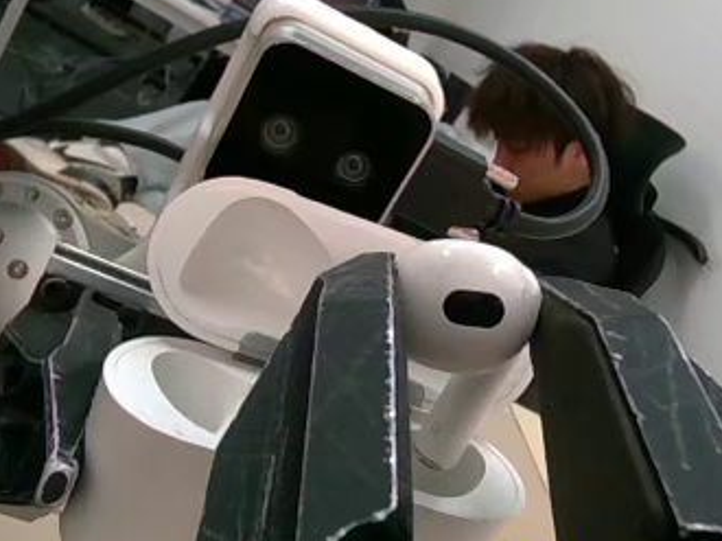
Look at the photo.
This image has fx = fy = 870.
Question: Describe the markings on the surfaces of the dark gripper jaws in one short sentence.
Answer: They are scuffed, with pale scratches and worn edges.

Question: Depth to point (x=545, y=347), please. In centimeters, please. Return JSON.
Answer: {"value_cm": 9.6}

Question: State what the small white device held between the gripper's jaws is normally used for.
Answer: Listening to audio

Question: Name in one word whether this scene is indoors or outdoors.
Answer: Indoors

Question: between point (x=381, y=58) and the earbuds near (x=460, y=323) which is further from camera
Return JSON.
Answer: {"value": "point (x=381, y=58)"}

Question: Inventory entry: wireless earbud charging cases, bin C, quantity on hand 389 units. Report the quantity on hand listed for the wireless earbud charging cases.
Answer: 389 units

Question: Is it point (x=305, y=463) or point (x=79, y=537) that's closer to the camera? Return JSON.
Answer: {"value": "point (x=305, y=463)"}

